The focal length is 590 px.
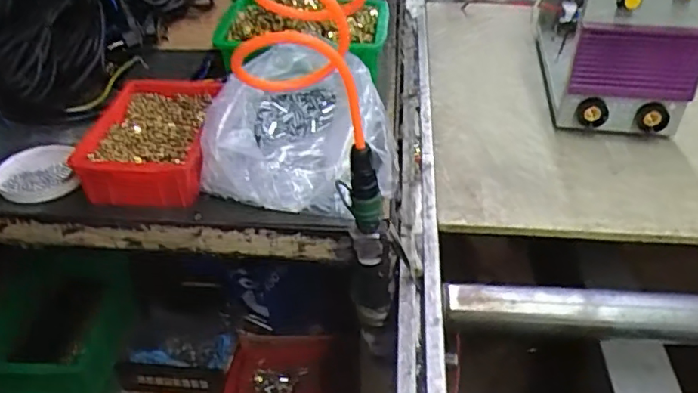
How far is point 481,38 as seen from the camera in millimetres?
1042

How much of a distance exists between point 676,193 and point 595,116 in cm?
14.0

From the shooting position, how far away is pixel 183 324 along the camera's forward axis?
3.142 ft

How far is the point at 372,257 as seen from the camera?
21.81 inches

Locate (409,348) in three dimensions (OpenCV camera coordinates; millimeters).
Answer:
(52, 133, 519)

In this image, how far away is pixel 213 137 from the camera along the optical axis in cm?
61.7

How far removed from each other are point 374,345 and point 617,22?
462 mm

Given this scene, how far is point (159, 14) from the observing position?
0.903m

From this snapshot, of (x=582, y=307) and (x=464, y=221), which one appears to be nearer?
(x=582, y=307)

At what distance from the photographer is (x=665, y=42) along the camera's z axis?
0.694m

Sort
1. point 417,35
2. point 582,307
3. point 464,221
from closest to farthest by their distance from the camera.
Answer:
point 582,307, point 464,221, point 417,35

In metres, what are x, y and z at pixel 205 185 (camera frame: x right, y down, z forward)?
(-0.159, -0.012, 0.659)

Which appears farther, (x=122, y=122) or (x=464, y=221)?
(x=122, y=122)

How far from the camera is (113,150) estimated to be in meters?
0.675

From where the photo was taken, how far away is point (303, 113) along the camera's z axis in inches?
30.68

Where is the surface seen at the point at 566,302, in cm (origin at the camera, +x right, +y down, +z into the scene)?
(21.5, 10.5, 58.7)

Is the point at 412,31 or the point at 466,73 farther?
the point at 412,31

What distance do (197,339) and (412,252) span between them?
0.487 m

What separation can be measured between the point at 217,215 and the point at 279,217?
6.7cm

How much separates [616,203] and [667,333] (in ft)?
0.526

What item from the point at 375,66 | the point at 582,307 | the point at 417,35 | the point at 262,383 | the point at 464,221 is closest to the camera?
the point at 582,307

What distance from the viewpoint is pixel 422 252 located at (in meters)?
0.631

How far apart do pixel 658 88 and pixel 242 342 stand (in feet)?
2.239
